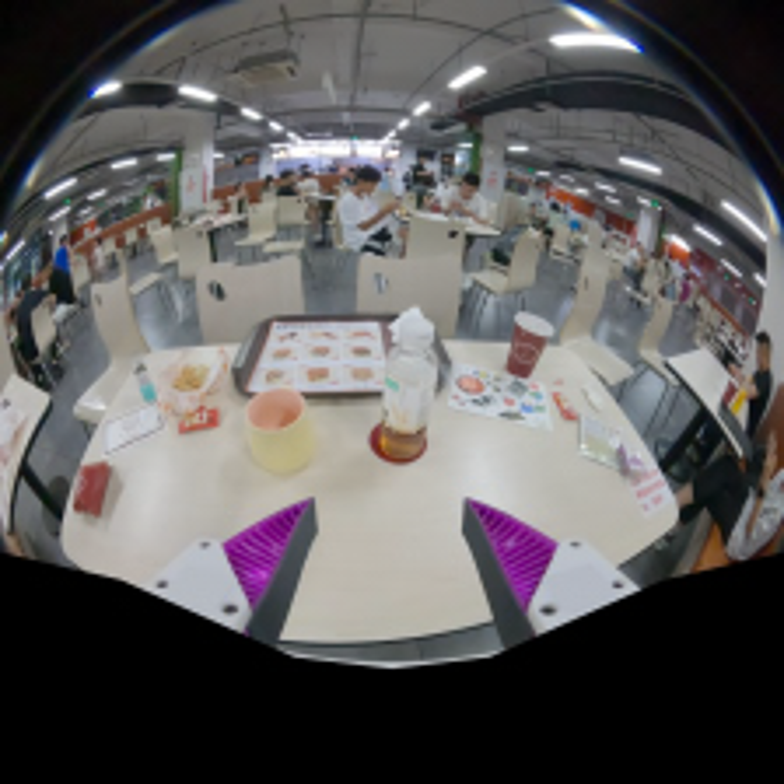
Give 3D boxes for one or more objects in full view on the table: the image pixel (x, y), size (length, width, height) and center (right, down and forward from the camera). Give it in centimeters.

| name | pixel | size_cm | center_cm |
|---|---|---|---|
| yellow cup | [278, 425] | [9.6, 9.3, 8.9] | [-15.7, 5.9, 41.3] |

